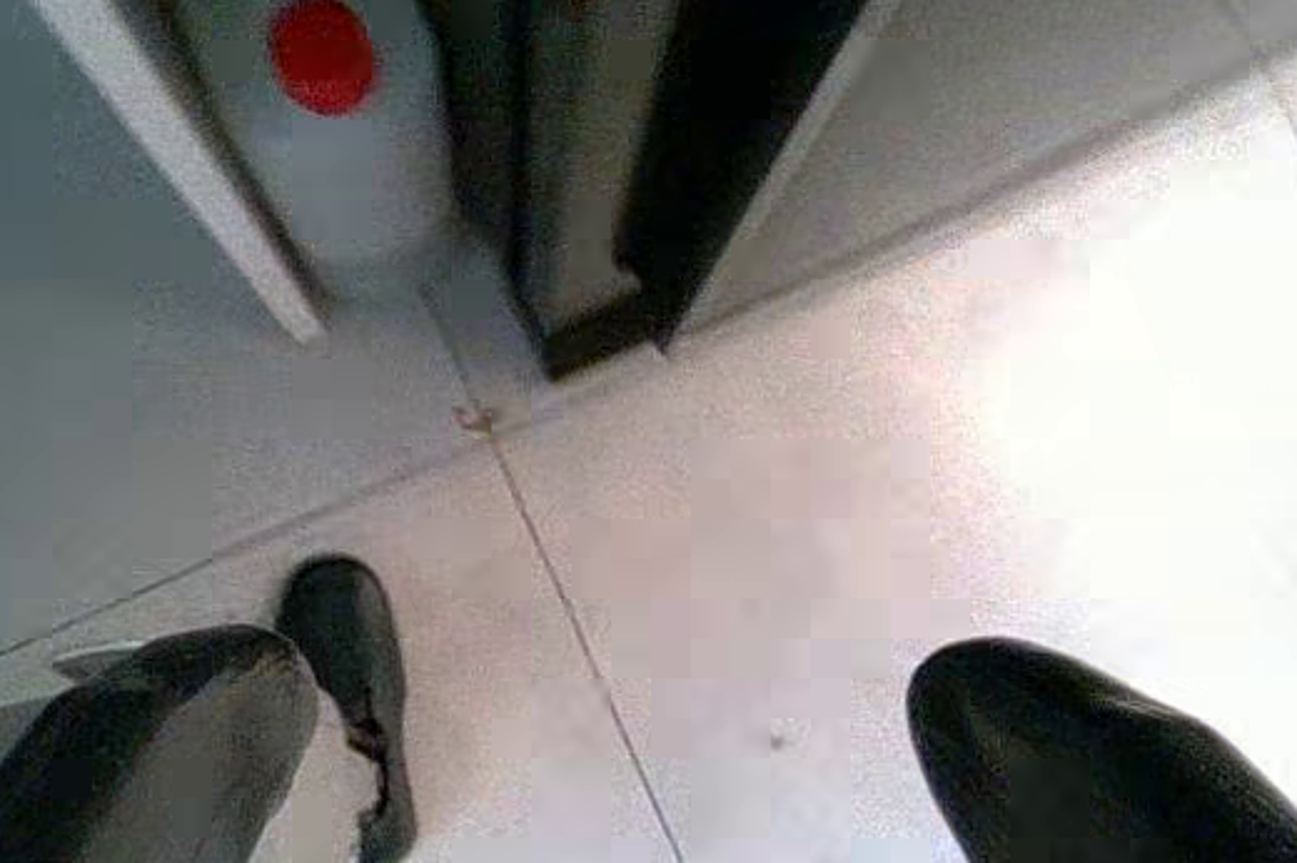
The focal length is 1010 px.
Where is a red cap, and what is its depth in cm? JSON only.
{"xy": [332, 86], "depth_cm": 43.0}
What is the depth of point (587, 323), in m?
0.596
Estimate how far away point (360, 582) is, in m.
0.620
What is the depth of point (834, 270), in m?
0.671
